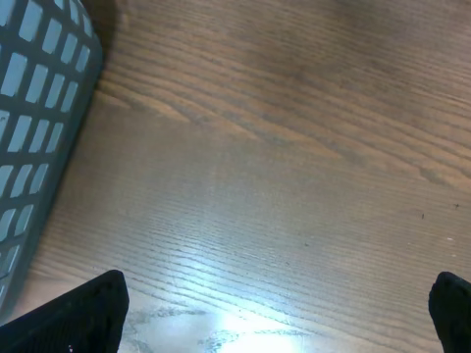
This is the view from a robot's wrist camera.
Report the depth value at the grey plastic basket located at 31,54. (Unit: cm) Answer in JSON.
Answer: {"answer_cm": 20.3}
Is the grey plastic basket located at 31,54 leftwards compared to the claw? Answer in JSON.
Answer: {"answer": true}
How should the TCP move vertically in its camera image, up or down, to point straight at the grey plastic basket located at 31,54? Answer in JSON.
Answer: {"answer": "up"}
